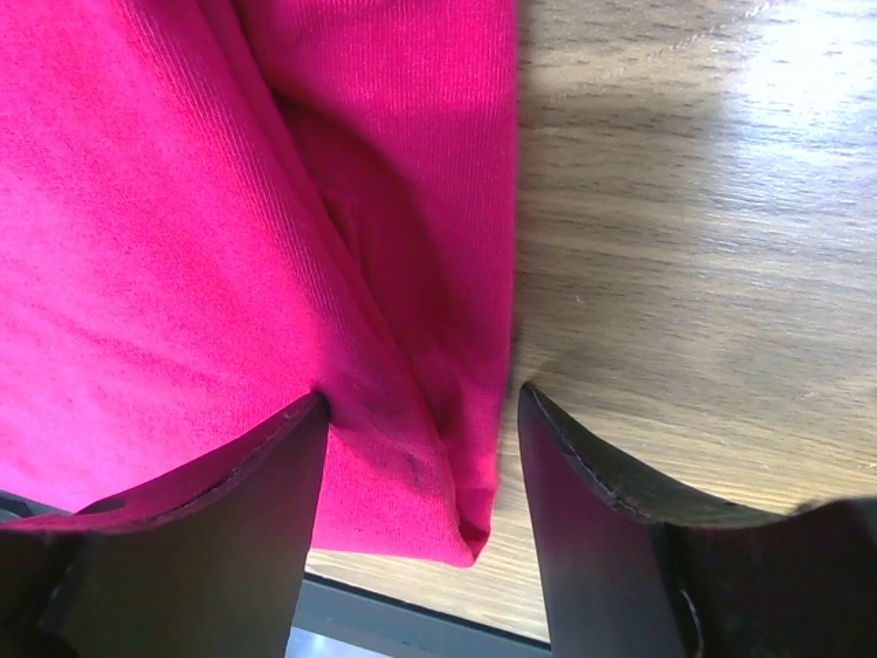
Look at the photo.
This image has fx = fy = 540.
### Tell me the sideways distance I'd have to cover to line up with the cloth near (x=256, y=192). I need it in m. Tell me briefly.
Best guess: 0.028 m to the left.

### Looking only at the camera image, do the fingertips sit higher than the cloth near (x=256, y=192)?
No.

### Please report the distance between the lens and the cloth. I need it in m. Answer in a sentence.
It's roughly 0.098 m from the lens.

